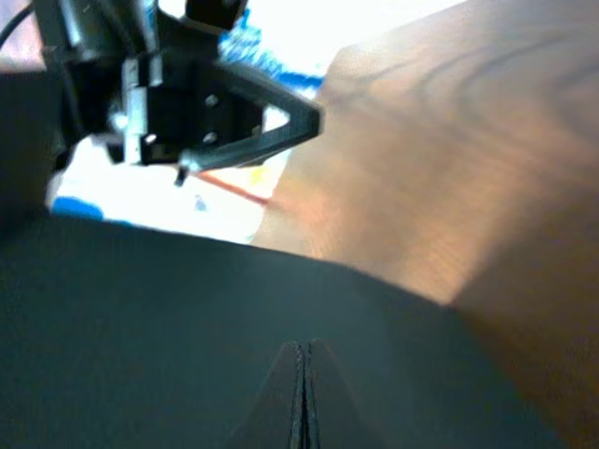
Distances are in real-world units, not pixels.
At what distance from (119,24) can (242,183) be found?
0.739m

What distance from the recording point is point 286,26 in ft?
2.959

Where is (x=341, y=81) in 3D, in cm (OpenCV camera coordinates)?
(8.2, -28.1, 79.3)

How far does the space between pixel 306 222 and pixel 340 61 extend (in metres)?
0.406

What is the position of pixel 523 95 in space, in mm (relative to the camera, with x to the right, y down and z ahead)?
(163, -94, 292)

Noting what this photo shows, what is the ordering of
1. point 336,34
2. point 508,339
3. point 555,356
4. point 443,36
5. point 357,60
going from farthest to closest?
point 336,34 > point 357,60 > point 443,36 > point 508,339 > point 555,356

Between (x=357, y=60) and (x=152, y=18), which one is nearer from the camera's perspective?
(x=152, y=18)

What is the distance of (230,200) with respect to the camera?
3.340ft

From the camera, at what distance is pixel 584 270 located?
0.669ft

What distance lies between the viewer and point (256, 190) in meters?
1.022

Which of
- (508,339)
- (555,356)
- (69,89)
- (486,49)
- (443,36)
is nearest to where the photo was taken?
(555,356)

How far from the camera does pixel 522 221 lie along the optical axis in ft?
0.826

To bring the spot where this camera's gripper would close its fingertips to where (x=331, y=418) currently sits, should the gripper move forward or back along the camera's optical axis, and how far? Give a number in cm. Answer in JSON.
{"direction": "back", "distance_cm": 3.5}

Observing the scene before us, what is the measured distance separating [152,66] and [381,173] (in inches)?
11.92

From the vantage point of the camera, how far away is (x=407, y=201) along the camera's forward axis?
15.37 inches

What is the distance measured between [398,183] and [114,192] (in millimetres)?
771

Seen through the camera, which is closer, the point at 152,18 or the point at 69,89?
the point at 152,18

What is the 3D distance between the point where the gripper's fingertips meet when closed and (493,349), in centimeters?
18.7

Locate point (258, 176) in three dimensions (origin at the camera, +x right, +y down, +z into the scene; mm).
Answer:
(-101, -120, 1013)

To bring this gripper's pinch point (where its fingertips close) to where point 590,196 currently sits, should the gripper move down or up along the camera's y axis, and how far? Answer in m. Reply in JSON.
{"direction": "up", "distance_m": 0.049}

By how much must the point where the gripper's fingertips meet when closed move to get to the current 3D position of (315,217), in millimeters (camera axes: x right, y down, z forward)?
(25, -45, 542)

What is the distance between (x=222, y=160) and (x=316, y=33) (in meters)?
0.790

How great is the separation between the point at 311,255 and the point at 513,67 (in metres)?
0.357

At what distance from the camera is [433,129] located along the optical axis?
394mm

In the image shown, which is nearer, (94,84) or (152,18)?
(152,18)

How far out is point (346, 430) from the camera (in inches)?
2.22

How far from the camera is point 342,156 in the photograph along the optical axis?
61.9cm
